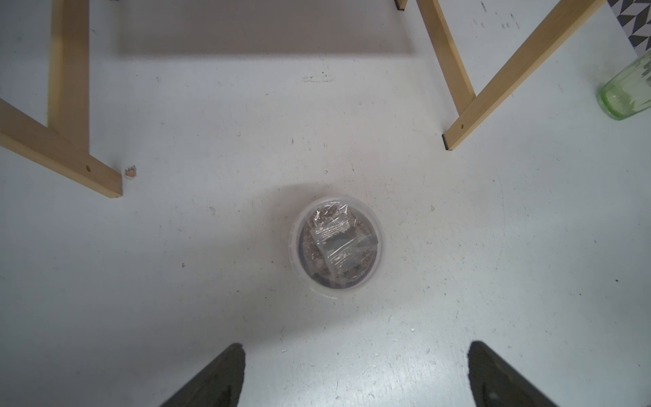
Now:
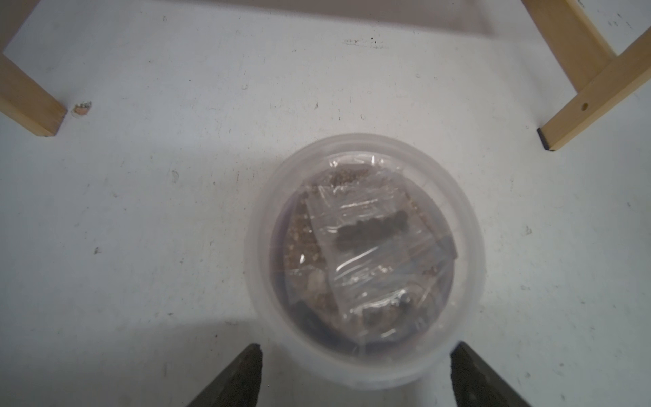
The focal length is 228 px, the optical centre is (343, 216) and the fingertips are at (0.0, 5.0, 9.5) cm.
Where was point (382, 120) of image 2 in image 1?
[338, 145]
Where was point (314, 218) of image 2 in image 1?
[314, 236]
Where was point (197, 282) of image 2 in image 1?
[247, 272]
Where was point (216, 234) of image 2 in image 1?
[249, 243]
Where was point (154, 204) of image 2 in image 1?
[205, 231]
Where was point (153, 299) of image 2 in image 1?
[225, 285]
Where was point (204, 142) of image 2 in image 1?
[223, 183]
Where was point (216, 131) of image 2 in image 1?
[229, 173]
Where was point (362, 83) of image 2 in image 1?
[321, 116]
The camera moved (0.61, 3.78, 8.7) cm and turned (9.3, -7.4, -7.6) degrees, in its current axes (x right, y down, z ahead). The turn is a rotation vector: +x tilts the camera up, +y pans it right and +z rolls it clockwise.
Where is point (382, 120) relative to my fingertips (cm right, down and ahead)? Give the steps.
In image 1: (338, 145)
Lens distortion: small
With the camera's turn undone = (338, 145) rotated by (-9.3, 7.4, 7.6) degrees = (374, 185)
Parallax in y = 185 - 120 = 65 px
Pixels from centre = 185 - 216 = -31 px
Depth = (focal length * move down - pixels from centre * move ahead) / parallax = (228 * 3.78 - (-31) * 8.7) / 65 = (861.84 - (-269.7)) / 65 = 1131.54 / 65 = 17.4 cm
Right of the camera: about 3.0 cm
Down from the camera: about -6.9 cm
Offset = (right, down, depth) - fingertips = (3.0, -6.9, 17.4) - (0.0, 5.0, 9.5) = (3.0, -11.9, 7.9) cm
Between the fingers? no
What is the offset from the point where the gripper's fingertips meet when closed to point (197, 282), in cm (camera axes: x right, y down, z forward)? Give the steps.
In image 1: (247, 272)
Lens distortion: small
With the camera's turn undone = (247, 272) rotated by (-9.3, 7.4, 7.6) degrees = (267, 298)
Parallax in x = 267 - 197 = 70 px
Pixels from centre = 267 - 343 = -76 px
Depth = (focal length * move right - pixels from centre * move ahead) / parallax = (228 * 0.61 - (-76) * 8.7) / 70 = (139.08 - (-661.2)) / 70 = 800.28 / 70 = 11.4 cm
Right of the camera: about -7.4 cm
Down from the camera: about 3.1 cm
Offset = (right, down, depth) - fingertips = (-7.4, 3.1, 11.4) - (0.0, 5.0, 9.5) = (-7.4, -1.9, 1.9) cm
Between the fingers? no
